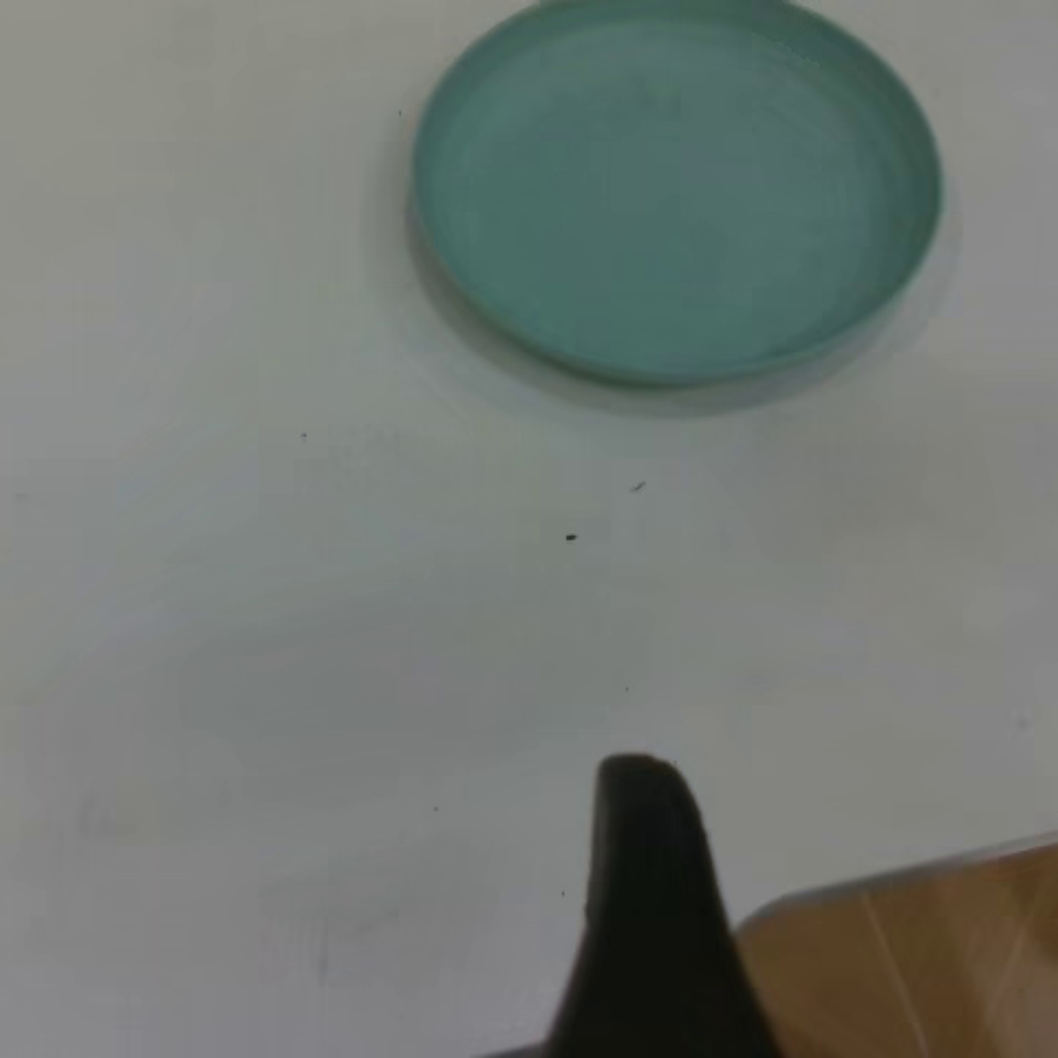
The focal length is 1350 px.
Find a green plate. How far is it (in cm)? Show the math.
Position in the image: (675, 192)
Opposite edges: (415, 191), (940, 191)
Size in the image = 940 − 415 = 525 px
True size ≈ 19.8 cm
Distance from the camera = focal length × true size / size in the image = 1350 × 19.8 / 525 = 50.9 cm
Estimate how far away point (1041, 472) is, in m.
0.477
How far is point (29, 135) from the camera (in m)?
0.566
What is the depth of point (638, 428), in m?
0.490
